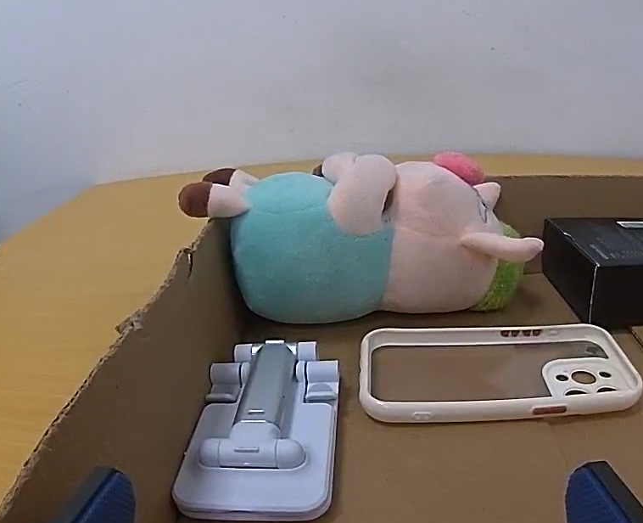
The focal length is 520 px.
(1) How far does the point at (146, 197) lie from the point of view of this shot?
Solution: around 30 inches
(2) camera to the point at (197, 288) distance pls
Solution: around 10 inches
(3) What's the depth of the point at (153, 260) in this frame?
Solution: around 20 inches
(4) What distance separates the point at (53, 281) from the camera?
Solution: around 19 inches
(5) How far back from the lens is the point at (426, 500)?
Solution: around 8 inches
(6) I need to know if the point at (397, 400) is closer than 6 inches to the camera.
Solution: no
